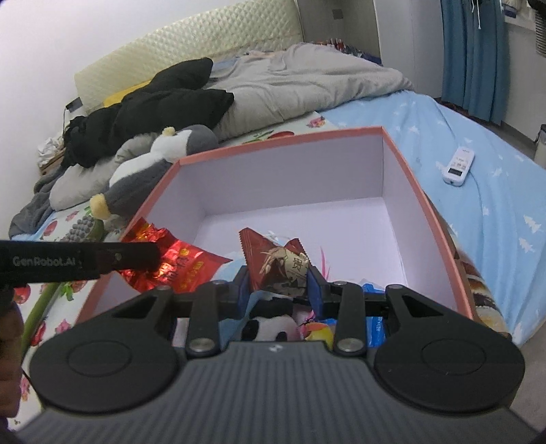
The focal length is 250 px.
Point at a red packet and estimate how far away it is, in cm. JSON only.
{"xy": [277, 268], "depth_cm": 14.5}
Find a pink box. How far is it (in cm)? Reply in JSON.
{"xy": [344, 191], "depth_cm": 37.1}
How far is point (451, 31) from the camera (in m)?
1.29
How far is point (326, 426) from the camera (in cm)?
3.5
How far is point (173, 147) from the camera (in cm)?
48.0
